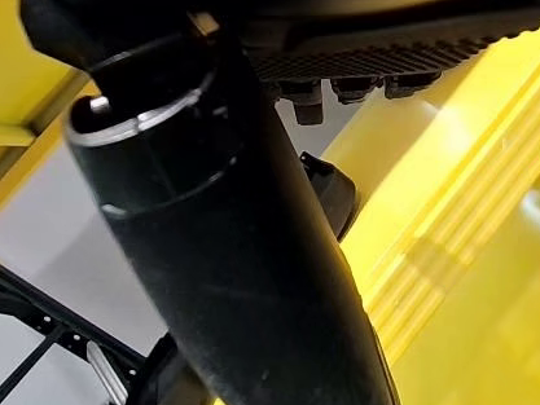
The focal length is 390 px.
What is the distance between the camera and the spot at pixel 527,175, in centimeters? 25.8
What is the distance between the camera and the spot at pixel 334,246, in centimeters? 7.3
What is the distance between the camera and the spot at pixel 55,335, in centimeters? 67.5
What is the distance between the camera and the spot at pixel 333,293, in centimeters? 6.9
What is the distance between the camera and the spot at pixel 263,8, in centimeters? 5.3
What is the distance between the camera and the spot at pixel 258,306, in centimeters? 6.4
